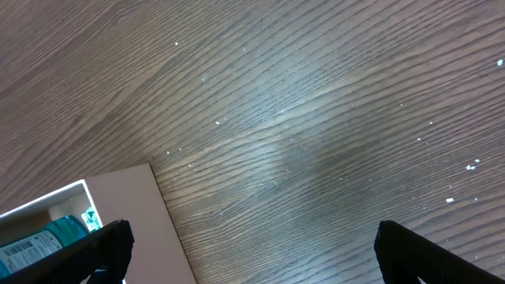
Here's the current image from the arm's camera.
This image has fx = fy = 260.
### Side of the bottle with respect to the end effector: left or right? Tell me briefly.
Left, that's it.

### Tool tip moves 10 centimeters along its heading. Still short of the bottle afterwards?
Yes

